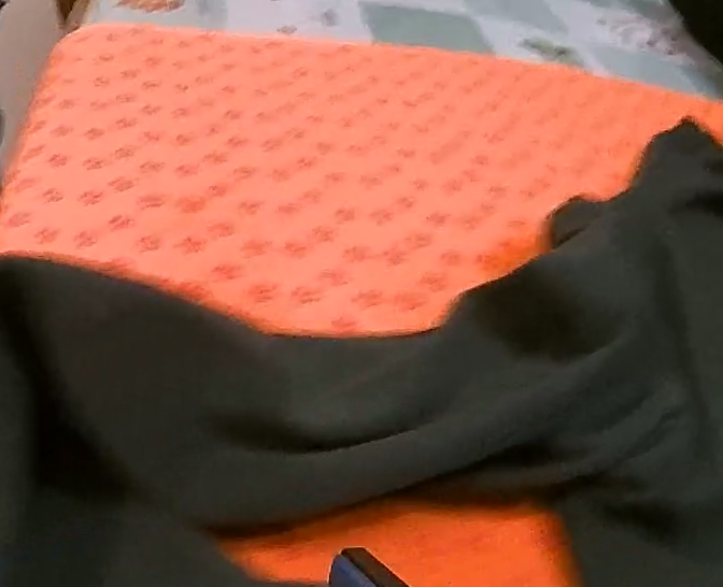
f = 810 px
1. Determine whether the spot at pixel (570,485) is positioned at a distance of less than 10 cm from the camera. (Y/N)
N
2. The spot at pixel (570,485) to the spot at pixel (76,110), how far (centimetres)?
Approx. 31.1 cm
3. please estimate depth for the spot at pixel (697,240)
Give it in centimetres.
Approx. 42.2 cm
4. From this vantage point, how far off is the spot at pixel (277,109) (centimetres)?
Approx. 44.5 cm
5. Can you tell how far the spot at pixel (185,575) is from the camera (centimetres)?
Approx. 20.4 cm
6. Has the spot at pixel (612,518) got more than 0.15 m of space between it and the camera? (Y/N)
Y
